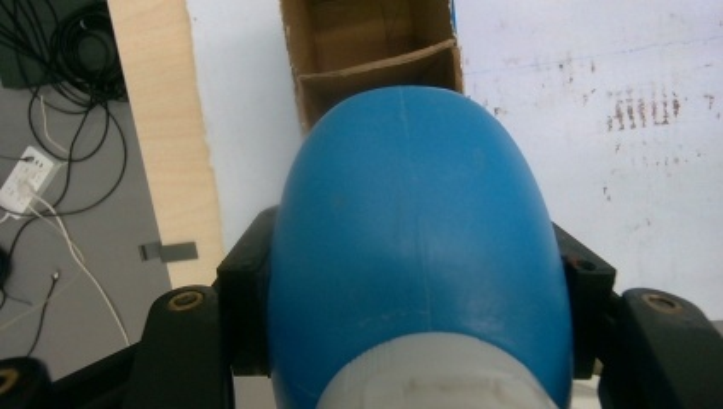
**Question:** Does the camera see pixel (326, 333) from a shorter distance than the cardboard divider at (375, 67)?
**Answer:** Yes.

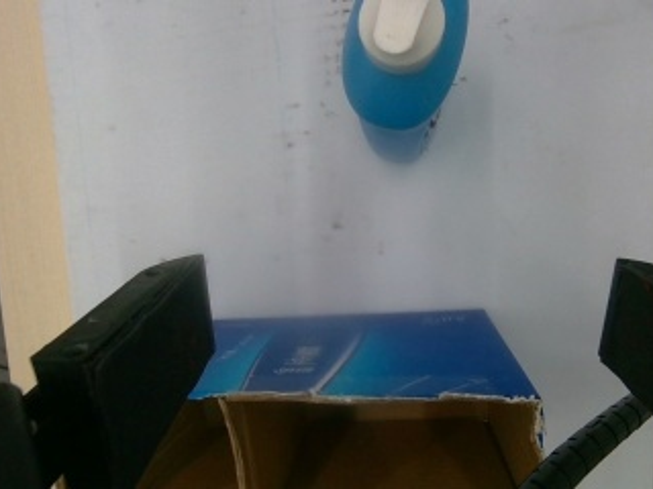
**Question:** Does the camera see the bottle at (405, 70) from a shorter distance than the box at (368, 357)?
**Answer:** Yes.

